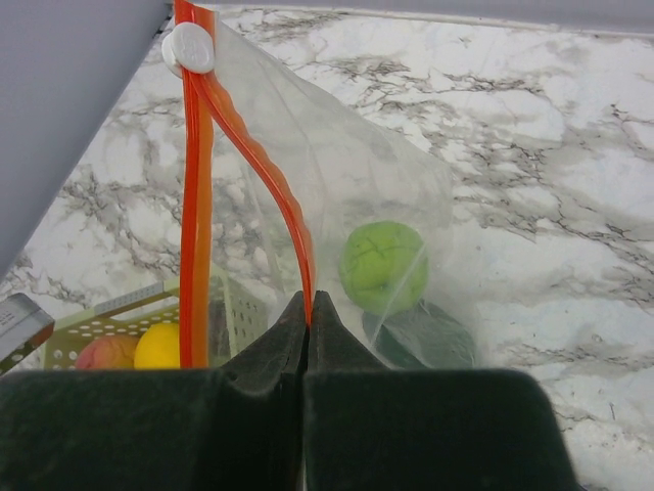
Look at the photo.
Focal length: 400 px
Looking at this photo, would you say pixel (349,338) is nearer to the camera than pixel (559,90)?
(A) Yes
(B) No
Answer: (A)
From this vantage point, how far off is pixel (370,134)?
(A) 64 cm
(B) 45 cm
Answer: (B)
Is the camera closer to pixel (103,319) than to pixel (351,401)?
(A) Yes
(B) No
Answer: (B)
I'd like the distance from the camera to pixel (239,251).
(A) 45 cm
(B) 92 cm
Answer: (A)
